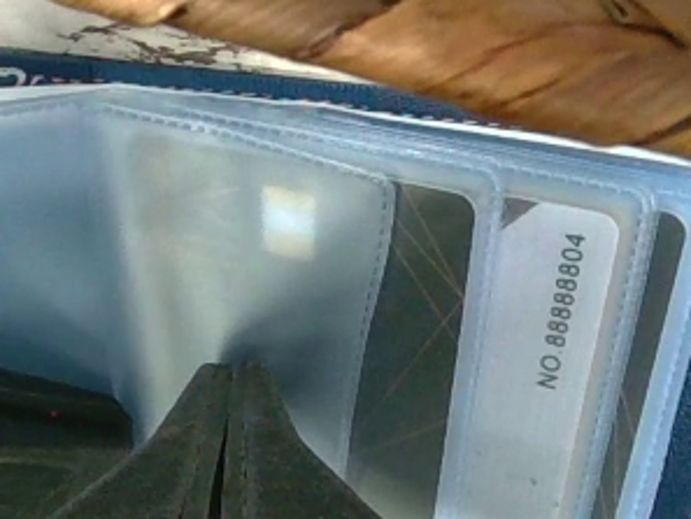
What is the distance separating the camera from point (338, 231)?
5.21 inches

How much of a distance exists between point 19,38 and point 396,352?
0.077m

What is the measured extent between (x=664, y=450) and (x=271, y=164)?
69mm

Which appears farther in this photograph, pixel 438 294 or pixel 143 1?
pixel 438 294

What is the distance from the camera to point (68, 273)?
0.147 metres

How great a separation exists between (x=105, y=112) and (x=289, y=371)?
4.9cm

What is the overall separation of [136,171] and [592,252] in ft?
0.220

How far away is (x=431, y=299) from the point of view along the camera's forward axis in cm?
13.2

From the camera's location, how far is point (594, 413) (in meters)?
0.132

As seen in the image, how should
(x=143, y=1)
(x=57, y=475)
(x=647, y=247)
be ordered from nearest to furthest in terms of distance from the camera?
(x=143, y=1) < (x=647, y=247) < (x=57, y=475)

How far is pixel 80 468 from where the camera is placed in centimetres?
14.5

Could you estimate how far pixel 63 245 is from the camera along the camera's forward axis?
5.70 inches

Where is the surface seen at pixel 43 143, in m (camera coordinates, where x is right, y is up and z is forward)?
(-0.047, 0.018, 0.137)

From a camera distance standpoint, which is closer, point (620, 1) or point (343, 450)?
point (620, 1)

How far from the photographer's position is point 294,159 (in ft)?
0.426

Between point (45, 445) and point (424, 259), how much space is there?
0.064m

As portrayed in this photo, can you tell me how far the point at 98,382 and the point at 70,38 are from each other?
2.31 inches

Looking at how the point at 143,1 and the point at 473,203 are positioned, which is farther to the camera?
the point at 473,203

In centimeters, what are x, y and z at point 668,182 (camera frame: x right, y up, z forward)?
(4.0, 0.9, 11.6)

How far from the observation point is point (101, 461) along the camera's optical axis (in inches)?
5.86

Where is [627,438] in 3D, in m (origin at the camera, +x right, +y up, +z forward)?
(0.040, -0.025, 0.133)

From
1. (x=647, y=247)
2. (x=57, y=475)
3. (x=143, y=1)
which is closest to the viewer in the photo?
(x=143, y=1)

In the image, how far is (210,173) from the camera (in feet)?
0.442
